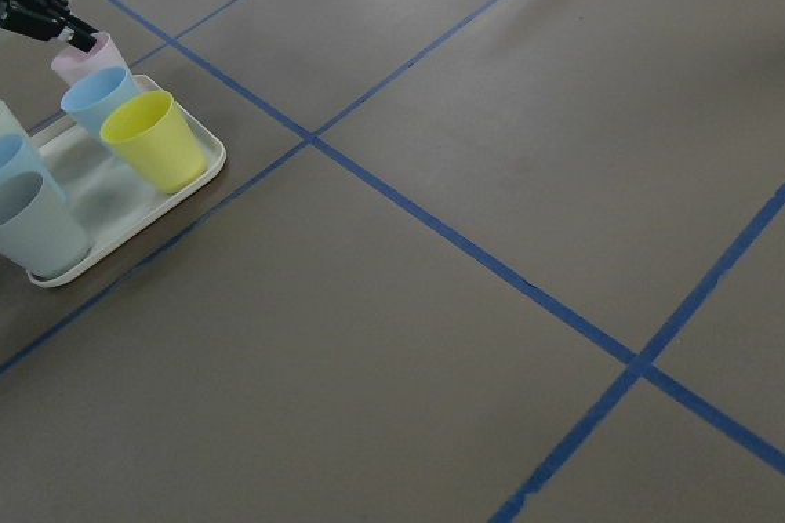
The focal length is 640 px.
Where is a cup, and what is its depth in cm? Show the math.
Pixel: (146, 130)
Endpoints: (126, 102), (182, 186)
Size in pixels = √((182 - 126)² + (186 - 102)²) = 101 px
Actual size ≈ 10.0 cm
Depth = focal length · actual size / size in pixels = 640 · 10.0 / 101 = 63.4 cm
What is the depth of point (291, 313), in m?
0.500
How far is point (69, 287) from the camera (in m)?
0.602
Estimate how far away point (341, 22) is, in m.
0.815
